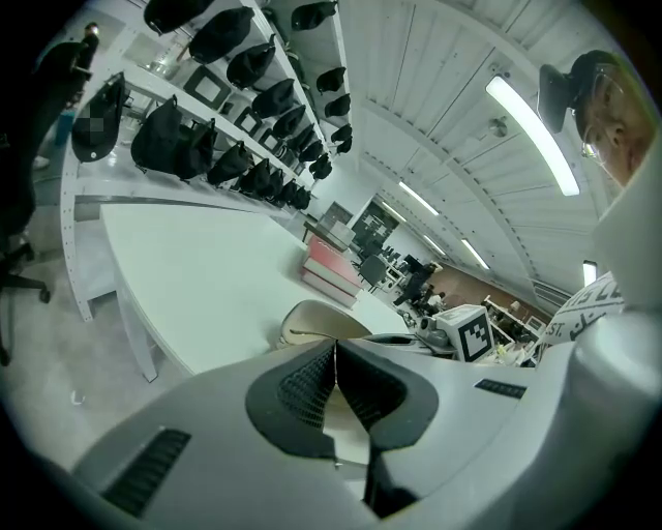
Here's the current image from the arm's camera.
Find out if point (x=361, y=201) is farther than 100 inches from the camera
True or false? true
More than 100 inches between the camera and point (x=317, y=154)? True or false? false
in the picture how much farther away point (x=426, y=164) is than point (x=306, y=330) About 86.3 inches.
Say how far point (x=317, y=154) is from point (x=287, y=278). About 50.3 inches, straight-line.
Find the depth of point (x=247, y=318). Roughly 7.7 inches from the viewpoint.
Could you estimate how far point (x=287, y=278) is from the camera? 13.8 inches.
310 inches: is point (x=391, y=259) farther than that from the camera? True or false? false
